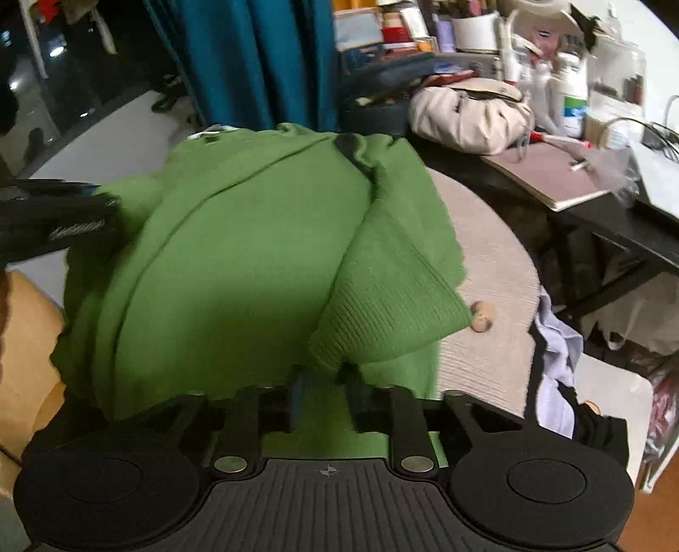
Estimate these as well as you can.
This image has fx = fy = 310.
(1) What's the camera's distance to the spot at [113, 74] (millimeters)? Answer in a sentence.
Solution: The camera is separated from the spot at [113, 74] by 1150 mm.
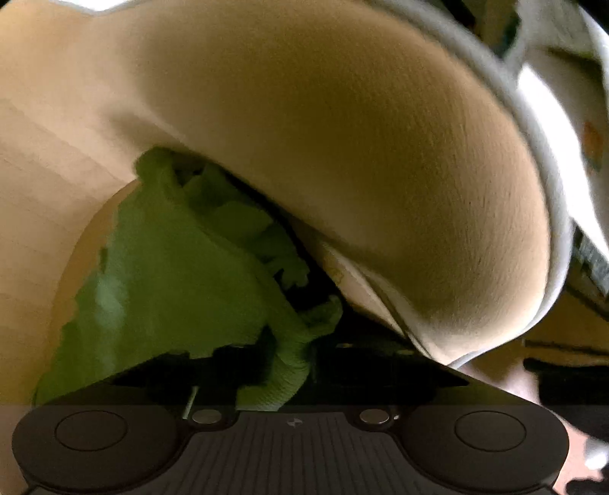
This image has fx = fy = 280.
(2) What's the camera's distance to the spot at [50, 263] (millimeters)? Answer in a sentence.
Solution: The camera is separated from the spot at [50, 263] by 278 mm.
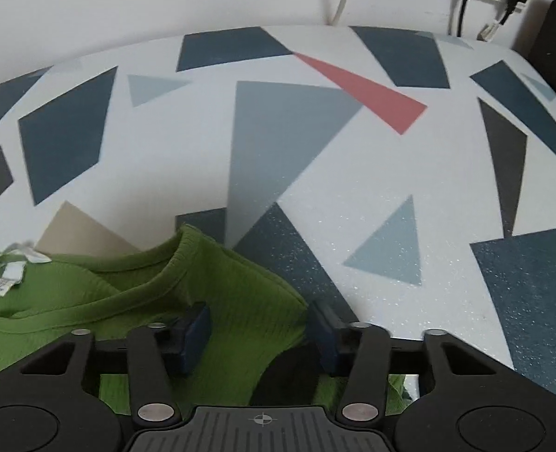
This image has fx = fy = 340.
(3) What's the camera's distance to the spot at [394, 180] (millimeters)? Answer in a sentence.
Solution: The camera is separated from the spot at [394, 180] by 217 mm.
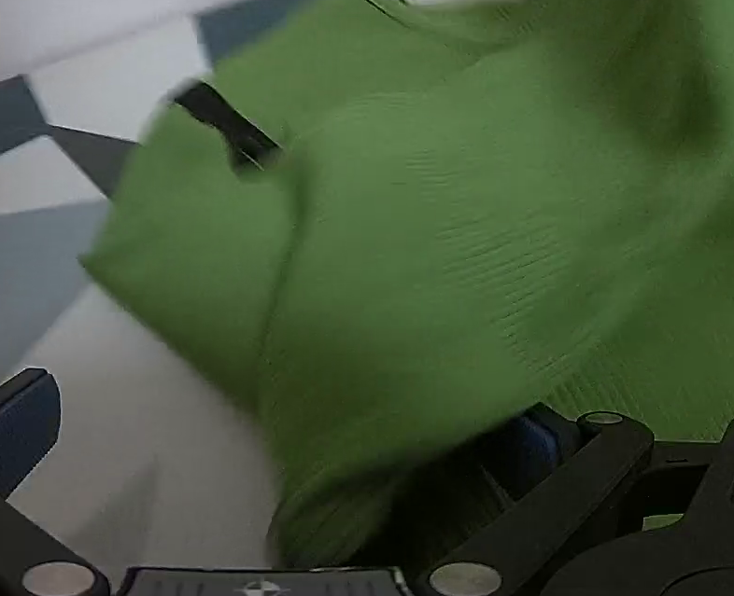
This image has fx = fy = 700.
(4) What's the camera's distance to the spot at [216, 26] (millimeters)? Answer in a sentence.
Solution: The camera is separated from the spot at [216, 26] by 313 mm.
